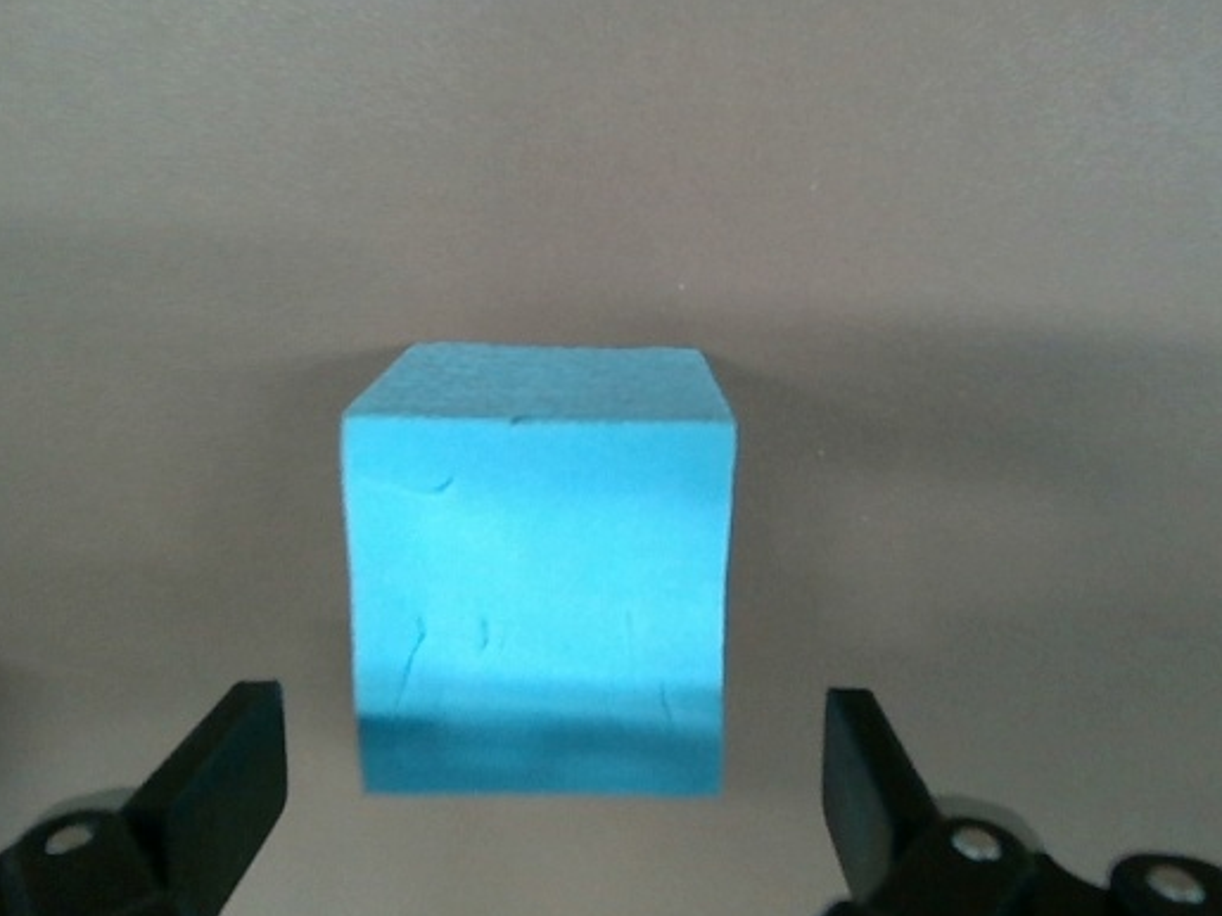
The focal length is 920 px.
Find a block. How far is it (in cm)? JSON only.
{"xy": [539, 490], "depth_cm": 13.5}
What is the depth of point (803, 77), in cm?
17.7
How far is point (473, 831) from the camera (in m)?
0.212
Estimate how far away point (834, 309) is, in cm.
18.7
